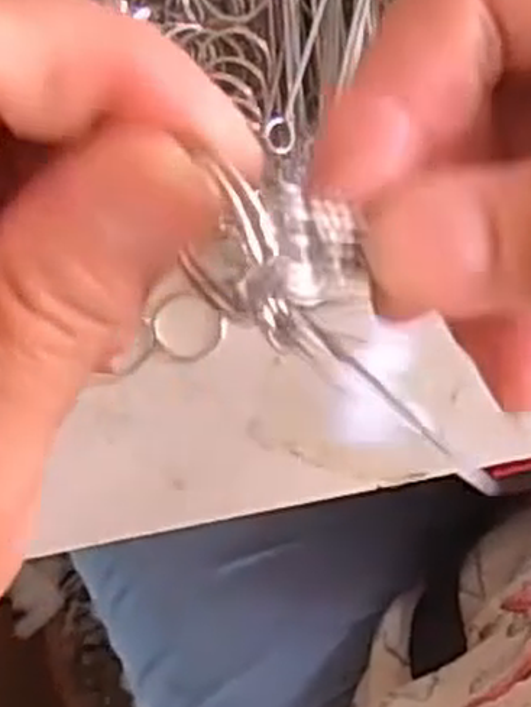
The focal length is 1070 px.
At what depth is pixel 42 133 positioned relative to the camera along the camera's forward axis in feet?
0.436

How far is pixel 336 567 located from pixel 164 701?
9.9 centimetres

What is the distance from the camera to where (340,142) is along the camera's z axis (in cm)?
14.0

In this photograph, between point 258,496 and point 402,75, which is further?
point 258,496

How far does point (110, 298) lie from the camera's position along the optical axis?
0.140m

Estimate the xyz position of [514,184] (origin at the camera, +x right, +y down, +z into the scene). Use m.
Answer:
(0.033, -0.022, 0.140)

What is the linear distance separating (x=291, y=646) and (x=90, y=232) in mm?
317

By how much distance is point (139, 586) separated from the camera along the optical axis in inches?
17.42

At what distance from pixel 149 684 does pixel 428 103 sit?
0.367 meters

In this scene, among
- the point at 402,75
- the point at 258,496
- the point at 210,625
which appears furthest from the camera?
the point at 210,625

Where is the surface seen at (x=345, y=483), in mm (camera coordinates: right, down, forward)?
(27, 45, 364)

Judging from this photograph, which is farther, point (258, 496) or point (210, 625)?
point (210, 625)

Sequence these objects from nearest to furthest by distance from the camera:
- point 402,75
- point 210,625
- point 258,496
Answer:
1. point 402,75
2. point 258,496
3. point 210,625

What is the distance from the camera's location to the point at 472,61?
0.138 metres

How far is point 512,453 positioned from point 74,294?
240mm

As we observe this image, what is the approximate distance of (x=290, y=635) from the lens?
42.3cm

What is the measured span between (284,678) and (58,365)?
1.022ft

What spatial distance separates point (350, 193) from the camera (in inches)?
5.49

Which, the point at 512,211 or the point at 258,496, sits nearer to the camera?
the point at 512,211

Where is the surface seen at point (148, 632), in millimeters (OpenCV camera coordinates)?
(-48, 116, 444)

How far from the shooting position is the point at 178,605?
1.429 feet

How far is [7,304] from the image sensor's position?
137 millimetres

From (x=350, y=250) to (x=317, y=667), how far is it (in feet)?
1.026
